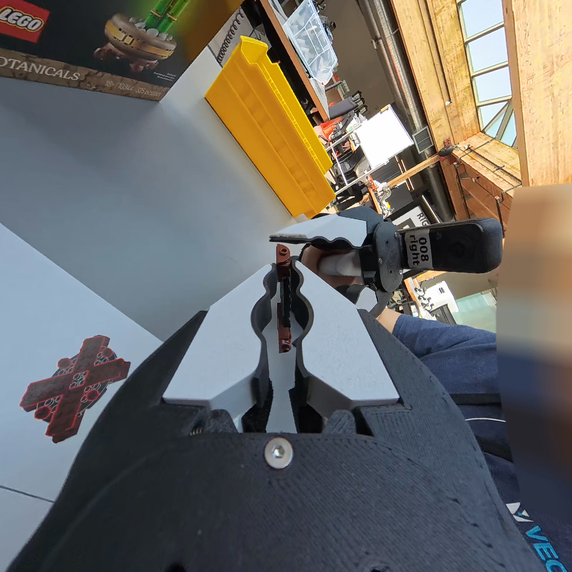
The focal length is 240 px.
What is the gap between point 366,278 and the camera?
0.240m

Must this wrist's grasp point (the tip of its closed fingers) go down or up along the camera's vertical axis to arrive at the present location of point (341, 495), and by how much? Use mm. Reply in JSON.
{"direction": "down", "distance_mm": 53}

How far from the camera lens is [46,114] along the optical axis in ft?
0.596

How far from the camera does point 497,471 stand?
266 mm

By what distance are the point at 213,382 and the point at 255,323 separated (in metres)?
0.028

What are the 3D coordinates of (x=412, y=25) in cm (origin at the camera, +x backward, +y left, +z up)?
(-497.1, -262.6, 539.1)

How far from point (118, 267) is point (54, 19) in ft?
0.527

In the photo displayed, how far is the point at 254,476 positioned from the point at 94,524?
0.091 ft

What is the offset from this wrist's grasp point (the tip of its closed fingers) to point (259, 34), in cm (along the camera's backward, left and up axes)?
(-147.3, 18.2, 168.8)

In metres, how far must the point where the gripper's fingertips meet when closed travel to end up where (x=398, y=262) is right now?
0.161

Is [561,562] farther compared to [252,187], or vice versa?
[252,187]

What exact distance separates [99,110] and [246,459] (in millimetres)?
310

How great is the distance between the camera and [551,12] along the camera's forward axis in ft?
8.765

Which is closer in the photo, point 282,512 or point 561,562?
point 282,512

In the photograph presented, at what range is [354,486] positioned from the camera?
0.045 m

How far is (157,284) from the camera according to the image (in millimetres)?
203

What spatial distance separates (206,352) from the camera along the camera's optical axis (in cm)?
7.8

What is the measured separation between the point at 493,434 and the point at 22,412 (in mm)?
440

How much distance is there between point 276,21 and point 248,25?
1.842 feet

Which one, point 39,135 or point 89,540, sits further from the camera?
point 39,135

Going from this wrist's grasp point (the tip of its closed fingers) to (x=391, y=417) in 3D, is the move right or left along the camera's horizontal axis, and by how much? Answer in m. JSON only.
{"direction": "right", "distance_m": 0.027}

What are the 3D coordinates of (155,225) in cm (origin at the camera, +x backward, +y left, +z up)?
(-22.5, 12.2, 5.7)

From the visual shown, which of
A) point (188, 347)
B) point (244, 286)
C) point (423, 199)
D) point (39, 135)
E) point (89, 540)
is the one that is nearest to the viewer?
point (89, 540)

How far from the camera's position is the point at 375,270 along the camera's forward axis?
237 mm

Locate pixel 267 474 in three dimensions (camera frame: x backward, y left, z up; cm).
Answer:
(-4.7, 0.4, -3.7)

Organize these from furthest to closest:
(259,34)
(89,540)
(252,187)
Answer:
1. (259,34)
2. (252,187)
3. (89,540)

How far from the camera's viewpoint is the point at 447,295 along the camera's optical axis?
3749 mm
